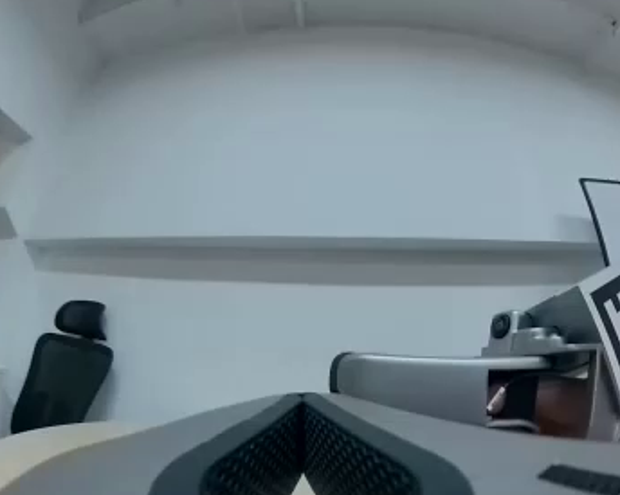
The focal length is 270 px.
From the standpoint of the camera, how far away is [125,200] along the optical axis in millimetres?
1210

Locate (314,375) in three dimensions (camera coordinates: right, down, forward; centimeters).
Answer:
(1.8, 50.0, 99.5)

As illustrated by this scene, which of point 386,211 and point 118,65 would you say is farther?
point 118,65

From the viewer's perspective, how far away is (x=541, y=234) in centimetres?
95.9

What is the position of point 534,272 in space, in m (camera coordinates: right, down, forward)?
(1.029, 0.108, 1.039)

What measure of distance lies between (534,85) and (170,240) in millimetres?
2311

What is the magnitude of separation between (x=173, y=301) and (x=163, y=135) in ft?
3.008

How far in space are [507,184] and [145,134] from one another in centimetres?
191.1

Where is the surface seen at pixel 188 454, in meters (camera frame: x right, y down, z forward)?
(-0.033, 0.056, 0.058)

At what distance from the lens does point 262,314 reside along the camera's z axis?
3.609ft

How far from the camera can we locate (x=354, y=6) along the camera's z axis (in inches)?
60.17

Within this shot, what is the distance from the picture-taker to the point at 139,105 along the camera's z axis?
59.30 inches

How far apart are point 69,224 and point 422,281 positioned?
183.0cm

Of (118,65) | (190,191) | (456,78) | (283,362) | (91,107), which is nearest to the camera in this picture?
(283,362)

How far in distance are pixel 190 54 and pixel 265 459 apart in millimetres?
2349

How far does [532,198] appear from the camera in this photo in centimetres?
102.3

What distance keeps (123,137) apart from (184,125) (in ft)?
1.452

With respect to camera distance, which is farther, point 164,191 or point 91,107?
point 91,107

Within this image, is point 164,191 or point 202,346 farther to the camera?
point 164,191

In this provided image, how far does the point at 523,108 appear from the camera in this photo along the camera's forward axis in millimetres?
1233

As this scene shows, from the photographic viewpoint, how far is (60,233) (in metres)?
1.200

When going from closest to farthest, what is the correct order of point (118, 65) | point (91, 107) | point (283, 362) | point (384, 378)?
point (384, 378) → point (283, 362) → point (91, 107) → point (118, 65)

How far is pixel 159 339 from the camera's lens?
109.9 centimetres
